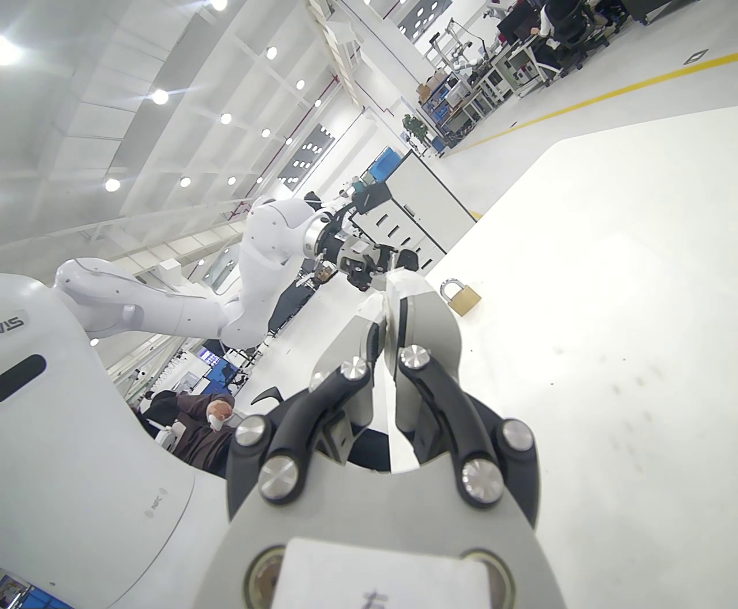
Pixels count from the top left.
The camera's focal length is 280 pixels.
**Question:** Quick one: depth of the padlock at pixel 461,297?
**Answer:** 44.2 centimeters.

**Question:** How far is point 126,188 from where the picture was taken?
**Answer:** Close to 387.0 centimeters.

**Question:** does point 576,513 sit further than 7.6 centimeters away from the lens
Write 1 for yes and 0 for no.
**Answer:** 1

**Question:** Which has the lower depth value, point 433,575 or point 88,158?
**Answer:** Point 433,575 is nearer the lens.

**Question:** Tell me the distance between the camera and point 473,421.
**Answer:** Maybe 6.7 centimeters.

